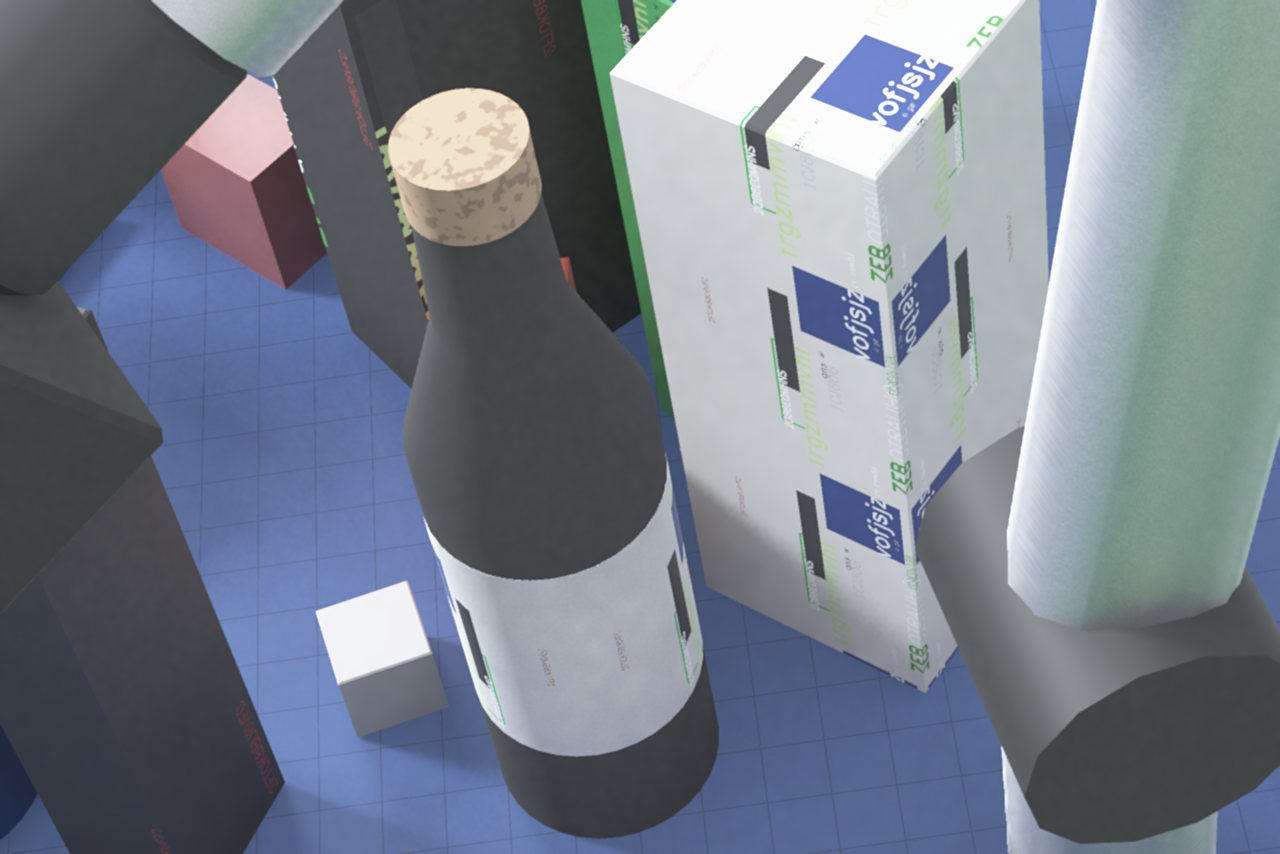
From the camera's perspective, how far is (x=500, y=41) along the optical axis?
0.781m

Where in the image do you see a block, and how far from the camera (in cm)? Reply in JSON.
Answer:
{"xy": [247, 187], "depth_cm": 88.3}

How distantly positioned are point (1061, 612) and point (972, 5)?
17.0 centimetres

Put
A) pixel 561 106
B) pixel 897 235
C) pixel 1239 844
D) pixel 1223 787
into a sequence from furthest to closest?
1. pixel 561 106
2. pixel 1239 844
3. pixel 897 235
4. pixel 1223 787

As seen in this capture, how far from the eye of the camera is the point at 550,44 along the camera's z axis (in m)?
0.794

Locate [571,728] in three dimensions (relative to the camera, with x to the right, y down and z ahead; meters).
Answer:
(-0.017, 0.075, 0.733)

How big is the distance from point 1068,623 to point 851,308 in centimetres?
14.0

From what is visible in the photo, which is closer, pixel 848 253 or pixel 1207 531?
pixel 1207 531

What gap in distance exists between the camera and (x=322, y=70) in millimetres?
777

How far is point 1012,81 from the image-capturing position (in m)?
0.678

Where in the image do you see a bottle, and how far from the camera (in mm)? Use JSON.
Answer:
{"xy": [546, 492], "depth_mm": 664}

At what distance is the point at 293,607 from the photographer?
0.836 m

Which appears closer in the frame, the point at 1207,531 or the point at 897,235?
the point at 1207,531

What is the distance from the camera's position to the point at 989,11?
0.665 m

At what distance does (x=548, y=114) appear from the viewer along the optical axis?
0.810 metres

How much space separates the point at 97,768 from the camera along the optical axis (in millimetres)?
725

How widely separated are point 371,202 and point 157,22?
371 millimetres

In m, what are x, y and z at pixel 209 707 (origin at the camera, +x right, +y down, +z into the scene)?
(-0.110, 0.071, 0.746)

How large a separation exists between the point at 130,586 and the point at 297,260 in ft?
0.778
